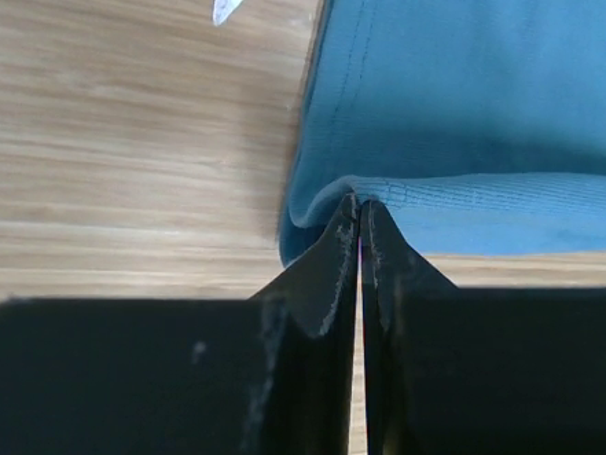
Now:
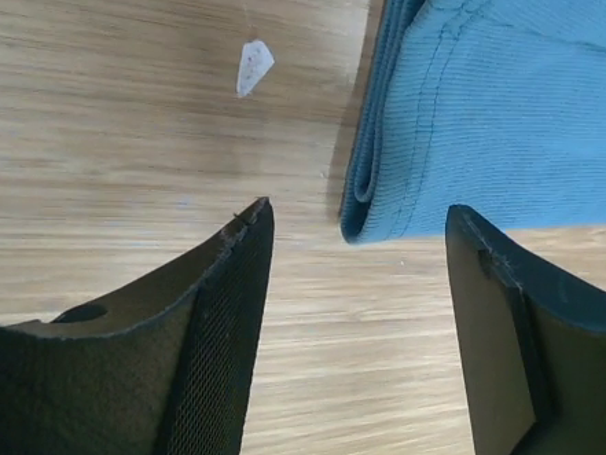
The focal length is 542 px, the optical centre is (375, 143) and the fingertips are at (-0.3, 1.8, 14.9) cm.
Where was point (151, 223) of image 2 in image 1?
[130, 140]
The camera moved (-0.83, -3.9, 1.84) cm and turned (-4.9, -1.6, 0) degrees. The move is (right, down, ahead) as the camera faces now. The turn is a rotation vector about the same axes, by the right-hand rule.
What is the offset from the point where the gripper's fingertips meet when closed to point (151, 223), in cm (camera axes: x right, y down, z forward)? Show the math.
In image 1: (130, 140)
Lens distortion: small
Without the rotation = (130, 140) rotated by (4.9, 1.6, 0) degrees = (147, 94)
Disparity in y = 94 − 223 = -129 px
Pixels from centre = 94 − 143 = -49 px
Depth = (focal length × move down − pixels from centre × move ahead) / disparity = (542 × (-3.9) − (-49) × 1.84) / (-129) = (-2113.8 − (-90.16)) / (-129) = -2023.64 / (-129) = 15.7 cm
Right of the camera = (x − centre x) × depth / focal length = (151 − 375) × 15.7 / 542 = -6.5 cm
Down from the camera = (y − centre y) × depth / focal length = (223 − 143) × 15.7 / 542 = 2.3 cm
Offset = (right, down, depth) − fingertips = (-6.5, 2.3, 15.7) − (-0.3, 1.8, 14.9) = (-6.2, 0.5, 0.8) cm
Between the fingers? no
